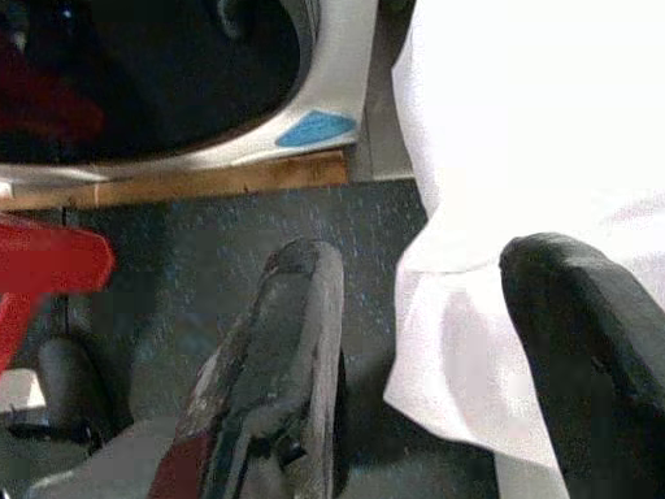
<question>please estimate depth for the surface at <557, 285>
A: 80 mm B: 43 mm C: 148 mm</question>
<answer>A</answer>
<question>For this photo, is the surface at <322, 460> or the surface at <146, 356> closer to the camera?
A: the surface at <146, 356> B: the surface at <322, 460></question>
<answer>B</answer>
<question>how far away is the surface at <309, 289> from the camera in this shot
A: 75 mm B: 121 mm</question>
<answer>A</answer>
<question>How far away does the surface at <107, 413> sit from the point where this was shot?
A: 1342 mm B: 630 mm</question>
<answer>B</answer>
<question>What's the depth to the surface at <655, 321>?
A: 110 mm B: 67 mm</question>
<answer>B</answer>
